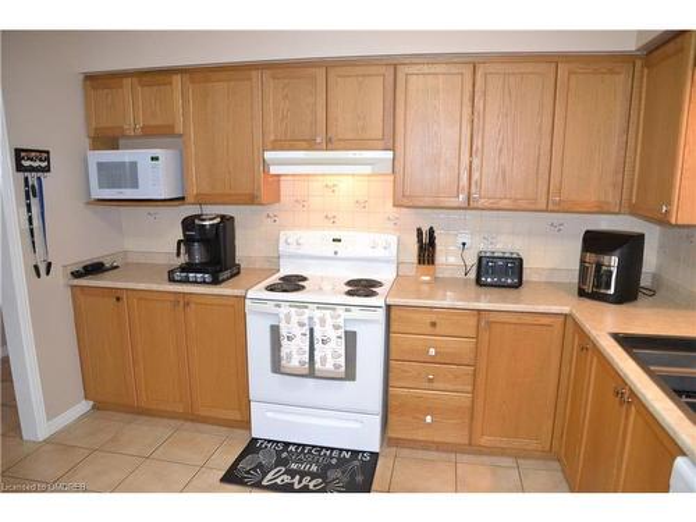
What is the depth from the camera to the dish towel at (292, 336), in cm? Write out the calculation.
Edges: (294, 306), (294, 374)
True span across the view: about 36.6 cm
Apparent span = 374 - 306 = 68 px
Focal length: about 440 px
Depth = focal length * true span / apparent span = 440 * 36.6 / 68 = 236.8 cm
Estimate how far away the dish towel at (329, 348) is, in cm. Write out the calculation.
Edges: (329, 309), (329, 378)
True span across the view: about 36.4 cm
Apparent span = 378 - 309 = 69 px
Depth = focal length * true span / apparent span = 440 * 36.4 / 69 = 232.1 cm
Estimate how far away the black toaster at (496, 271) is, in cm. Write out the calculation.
Edges: (475, 269), (523, 269)
True span across the view: about 27.6 cm
Apparent span = 523 - 475 = 48 px
Depth = focal length * true span / apparent span = 440 * 27.6 / 48 = 253.0 cm
